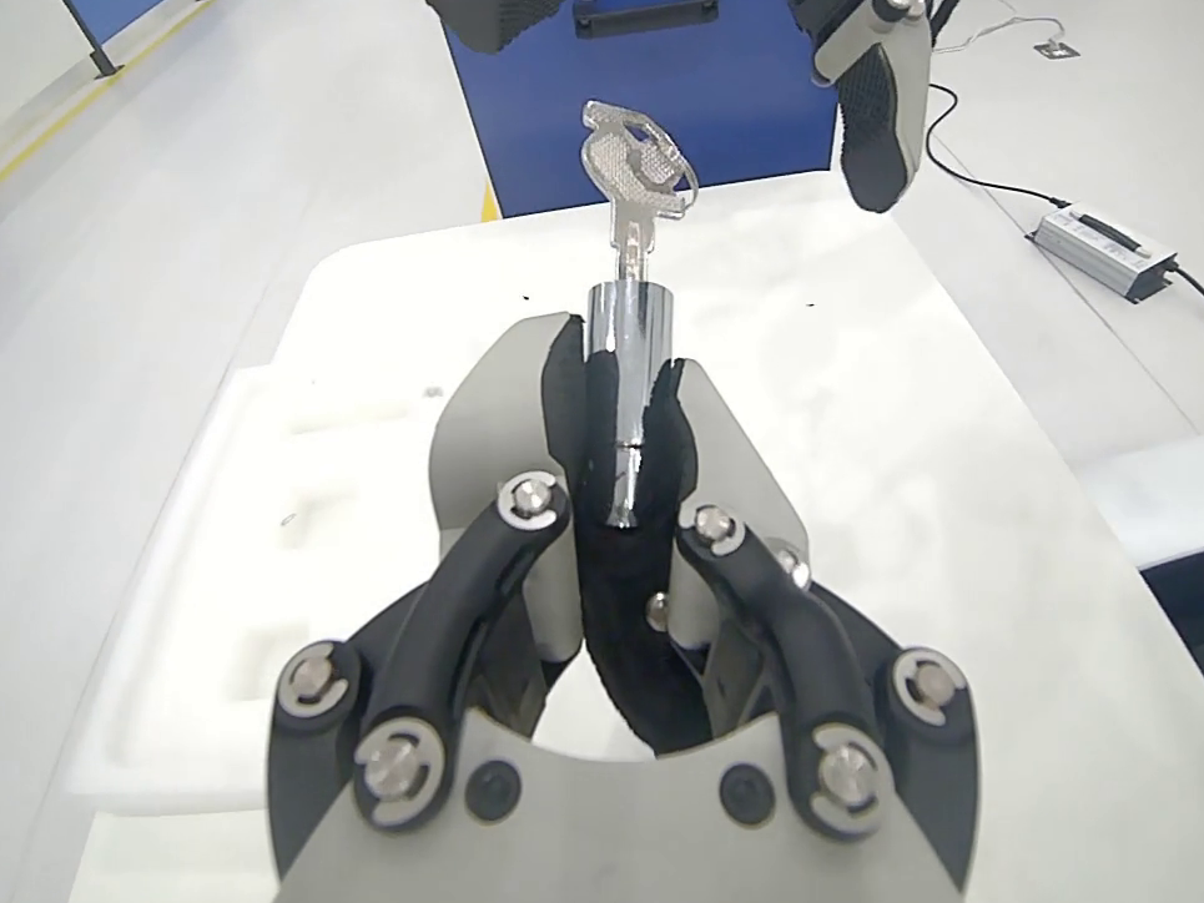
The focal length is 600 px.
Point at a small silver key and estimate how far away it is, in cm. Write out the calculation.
Pixel: (634, 162)
Edges: (604, 194), (690, 166)
Size in pixels = sqrt((690 - 604)^2 + (194 - 166)^2) = 90 px
Actual size: about 2.2 cm
Distance = focal length * actual size / size in pixels = 600 * 2.2 / 90 = 14.7 cm
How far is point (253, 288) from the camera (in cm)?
166.2
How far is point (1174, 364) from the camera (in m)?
1.116
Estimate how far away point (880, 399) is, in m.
0.429
